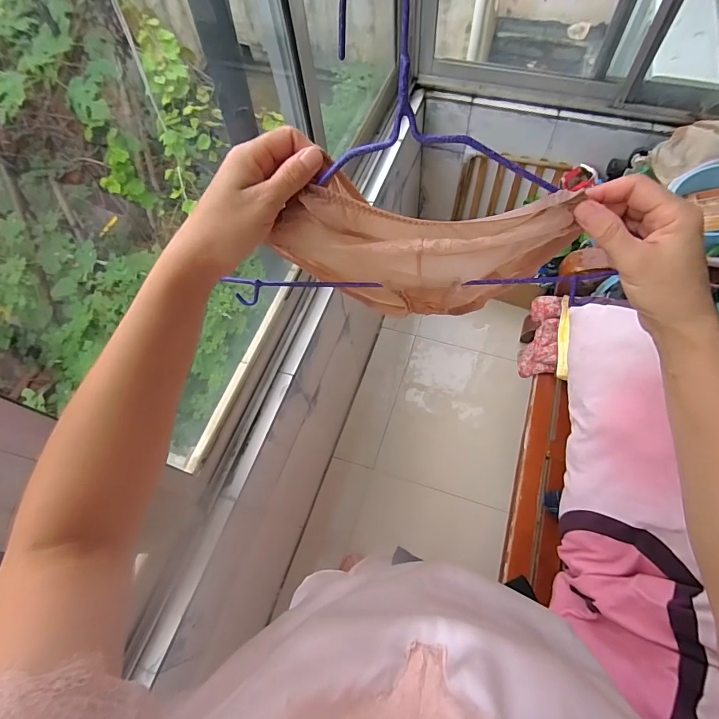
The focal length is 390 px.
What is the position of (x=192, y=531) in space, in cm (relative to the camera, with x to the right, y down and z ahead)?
(-31.9, 33.1, 76.1)

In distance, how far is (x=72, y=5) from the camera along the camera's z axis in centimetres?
192.7

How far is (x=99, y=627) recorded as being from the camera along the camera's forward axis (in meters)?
0.253

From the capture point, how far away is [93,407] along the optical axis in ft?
0.901

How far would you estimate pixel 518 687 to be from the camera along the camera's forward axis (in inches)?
8.53

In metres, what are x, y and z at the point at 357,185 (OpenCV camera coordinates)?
(-0.001, -0.530, 1.199)

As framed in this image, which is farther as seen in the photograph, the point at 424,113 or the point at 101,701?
the point at 424,113

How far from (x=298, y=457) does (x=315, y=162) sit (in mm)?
949

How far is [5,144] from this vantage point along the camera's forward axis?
2.076m

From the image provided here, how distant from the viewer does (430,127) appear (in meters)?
1.481

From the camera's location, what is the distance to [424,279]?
0.352 m

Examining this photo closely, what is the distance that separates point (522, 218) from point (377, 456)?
4.146ft

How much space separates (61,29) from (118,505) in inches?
91.99

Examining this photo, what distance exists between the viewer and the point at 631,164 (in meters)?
1.228

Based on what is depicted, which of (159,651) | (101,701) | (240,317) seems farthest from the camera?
(240,317)

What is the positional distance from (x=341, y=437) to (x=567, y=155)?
52.02 inches

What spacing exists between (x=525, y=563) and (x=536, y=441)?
34.2 cm

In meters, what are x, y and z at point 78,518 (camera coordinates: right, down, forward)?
(-0.185, 0.105, 0.267)

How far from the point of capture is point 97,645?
0.246m

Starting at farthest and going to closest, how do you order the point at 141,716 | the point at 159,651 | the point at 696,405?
the point at 159,651, the point at 696,405, the point at 141,716

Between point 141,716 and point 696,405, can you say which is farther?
point 696,405

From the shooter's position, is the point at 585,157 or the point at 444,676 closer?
the point at 444,676
